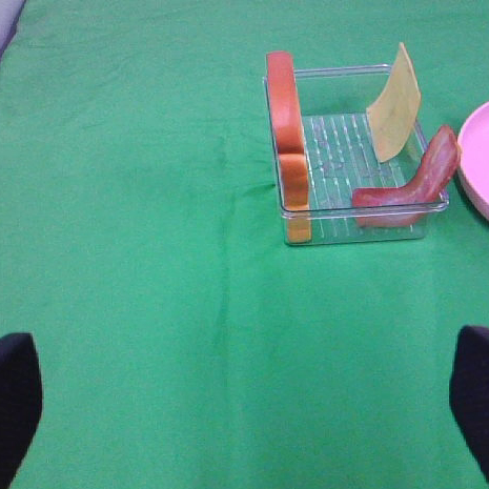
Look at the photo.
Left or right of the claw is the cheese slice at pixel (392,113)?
right
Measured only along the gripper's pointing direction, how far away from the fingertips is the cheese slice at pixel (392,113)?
~39.8cm
